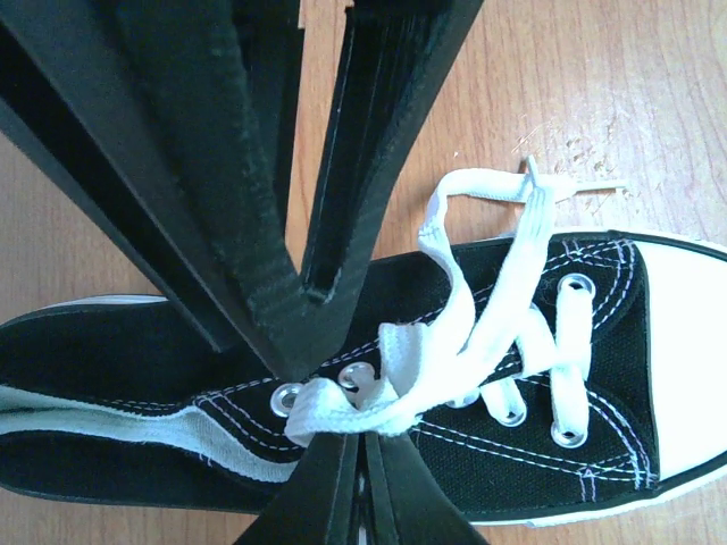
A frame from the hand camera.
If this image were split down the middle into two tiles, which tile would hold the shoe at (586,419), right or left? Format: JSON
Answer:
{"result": "right"}
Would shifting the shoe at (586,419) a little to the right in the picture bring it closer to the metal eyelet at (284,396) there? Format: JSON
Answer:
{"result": "no"}
